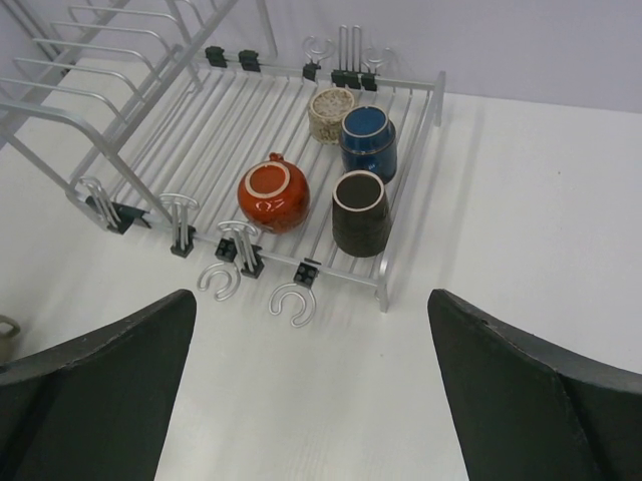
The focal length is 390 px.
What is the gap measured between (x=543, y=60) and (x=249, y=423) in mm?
571

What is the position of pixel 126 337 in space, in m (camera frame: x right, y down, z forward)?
(-0.048, 0.023, 0.097)

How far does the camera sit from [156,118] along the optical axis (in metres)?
0.666

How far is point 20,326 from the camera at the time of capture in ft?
1.654

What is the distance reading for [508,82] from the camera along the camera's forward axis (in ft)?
1.809

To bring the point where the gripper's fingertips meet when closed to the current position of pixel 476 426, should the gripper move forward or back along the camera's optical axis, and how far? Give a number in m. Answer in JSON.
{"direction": "back", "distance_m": 0.044}

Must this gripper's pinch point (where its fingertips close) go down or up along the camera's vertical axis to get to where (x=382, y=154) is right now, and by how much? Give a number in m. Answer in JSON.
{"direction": "up", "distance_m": 0.118}

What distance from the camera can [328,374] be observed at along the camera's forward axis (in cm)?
42.2

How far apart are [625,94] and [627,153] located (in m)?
0.081

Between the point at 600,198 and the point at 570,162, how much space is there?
0.202ft

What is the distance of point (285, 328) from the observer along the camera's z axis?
455 mm

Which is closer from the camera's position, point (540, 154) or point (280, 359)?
point (280, 359)

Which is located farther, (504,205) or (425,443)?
(504,205)

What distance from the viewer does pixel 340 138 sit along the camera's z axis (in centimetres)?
44.1

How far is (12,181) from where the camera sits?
0.643 m

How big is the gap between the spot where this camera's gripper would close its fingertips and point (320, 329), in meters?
0.309

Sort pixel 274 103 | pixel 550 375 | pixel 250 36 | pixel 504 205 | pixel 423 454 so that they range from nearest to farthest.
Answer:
1. pixel 550 375
2. pixel 423 454
3. pixel 504 205
4. pixel 250 36
5. pixel 274 103

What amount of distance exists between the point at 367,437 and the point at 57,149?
67.1 centimetres

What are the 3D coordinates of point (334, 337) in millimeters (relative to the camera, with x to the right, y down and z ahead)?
(15, 105, 441)

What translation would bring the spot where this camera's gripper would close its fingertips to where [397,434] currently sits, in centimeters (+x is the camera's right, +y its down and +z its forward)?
(7.9, 16.8, 23.5)

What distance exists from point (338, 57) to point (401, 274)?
330mm

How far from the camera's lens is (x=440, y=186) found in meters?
0.518

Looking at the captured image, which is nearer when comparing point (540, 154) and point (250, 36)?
point (540, 154)

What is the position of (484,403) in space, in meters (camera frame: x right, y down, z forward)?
(0.042, 0.041, 0.100)

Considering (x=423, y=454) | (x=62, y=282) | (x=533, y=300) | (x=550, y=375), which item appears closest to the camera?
(x=550, y=375)

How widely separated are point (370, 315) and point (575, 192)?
30.1 cm

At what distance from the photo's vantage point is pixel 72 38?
754 millimetres
